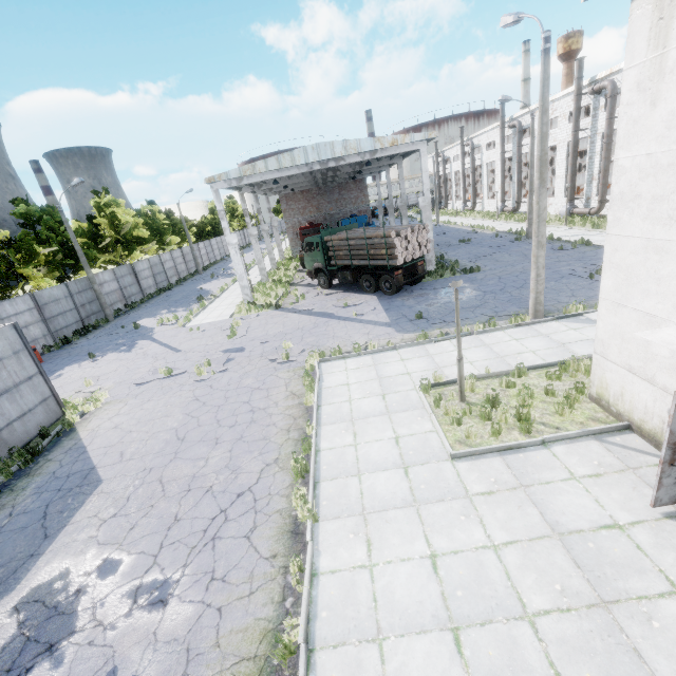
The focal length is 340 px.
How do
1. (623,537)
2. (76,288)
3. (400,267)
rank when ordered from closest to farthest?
(623,537) → (400,267) → (76,288)

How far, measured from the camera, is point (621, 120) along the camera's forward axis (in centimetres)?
605

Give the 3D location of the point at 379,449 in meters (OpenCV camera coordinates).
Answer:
(0.99, 2.63, 7.98)

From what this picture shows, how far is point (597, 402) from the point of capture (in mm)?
8000

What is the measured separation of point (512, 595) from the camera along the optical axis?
4.77 meters

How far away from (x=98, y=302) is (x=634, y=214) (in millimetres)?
32996

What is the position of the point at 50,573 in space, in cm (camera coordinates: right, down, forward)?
(-553, 451, 649)

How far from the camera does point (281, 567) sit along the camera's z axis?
18.9ft

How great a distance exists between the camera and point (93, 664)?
4.92 meters

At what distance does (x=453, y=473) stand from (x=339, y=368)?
606cm

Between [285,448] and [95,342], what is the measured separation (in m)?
19.8

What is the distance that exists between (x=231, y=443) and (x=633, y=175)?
10521 millimetres

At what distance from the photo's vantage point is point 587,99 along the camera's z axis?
29938 millimetres

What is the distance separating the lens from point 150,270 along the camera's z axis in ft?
118

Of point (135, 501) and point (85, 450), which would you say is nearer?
point (135, 501)

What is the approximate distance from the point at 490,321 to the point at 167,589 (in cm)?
1301

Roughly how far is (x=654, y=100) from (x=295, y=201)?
38.8m

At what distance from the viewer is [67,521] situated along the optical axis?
768cm

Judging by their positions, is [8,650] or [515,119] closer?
[8,650]

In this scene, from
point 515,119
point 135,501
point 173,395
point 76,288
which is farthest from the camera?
point 515,119

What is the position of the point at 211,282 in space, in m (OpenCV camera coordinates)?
(-13.77, -6.05, 36.88)

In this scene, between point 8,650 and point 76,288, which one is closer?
point 8,650

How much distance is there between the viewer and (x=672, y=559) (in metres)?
4.82
